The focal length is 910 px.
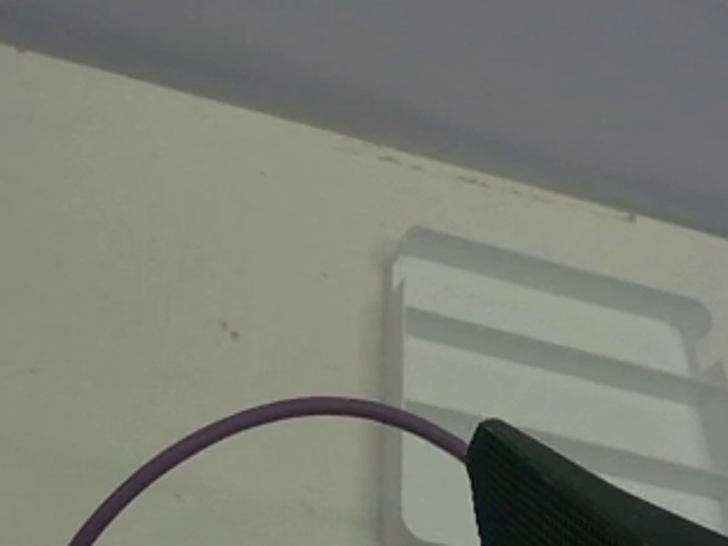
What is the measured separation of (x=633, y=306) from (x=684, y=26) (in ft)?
0.744

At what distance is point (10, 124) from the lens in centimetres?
69.2

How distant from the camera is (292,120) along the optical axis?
2.736 feet

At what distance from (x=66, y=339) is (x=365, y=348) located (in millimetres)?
216

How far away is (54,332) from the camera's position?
0.589 meters

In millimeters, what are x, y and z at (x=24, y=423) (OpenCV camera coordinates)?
(-211, 93, 540)

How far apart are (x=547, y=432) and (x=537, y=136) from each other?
0.302 m

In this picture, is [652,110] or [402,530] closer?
[402,530]

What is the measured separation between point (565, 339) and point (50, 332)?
1.310 ft

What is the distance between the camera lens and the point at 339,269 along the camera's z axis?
0.713 meters

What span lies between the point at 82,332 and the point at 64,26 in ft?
1.022

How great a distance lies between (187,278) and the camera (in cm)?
65.7

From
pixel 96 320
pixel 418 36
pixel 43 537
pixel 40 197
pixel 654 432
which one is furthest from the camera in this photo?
pixel 418 36

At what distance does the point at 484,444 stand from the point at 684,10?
0.709 metres

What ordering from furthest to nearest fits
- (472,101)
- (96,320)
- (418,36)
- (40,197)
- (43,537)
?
(472,101) → (418,36) → (40,197) → (96,320) → (43,537)

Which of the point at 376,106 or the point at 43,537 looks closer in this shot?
the point at 43,537

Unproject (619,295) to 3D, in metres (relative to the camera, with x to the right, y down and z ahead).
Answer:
(0.205, 0.019, 0.774)

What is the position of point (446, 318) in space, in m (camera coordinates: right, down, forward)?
(0.059, 0.034, 0.685)

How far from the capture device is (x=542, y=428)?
2.225ft

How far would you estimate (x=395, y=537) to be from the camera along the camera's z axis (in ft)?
1.853

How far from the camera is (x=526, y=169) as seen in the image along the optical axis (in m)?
0.886

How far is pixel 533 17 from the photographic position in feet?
2.526

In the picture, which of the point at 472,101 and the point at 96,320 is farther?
the point at 472,101
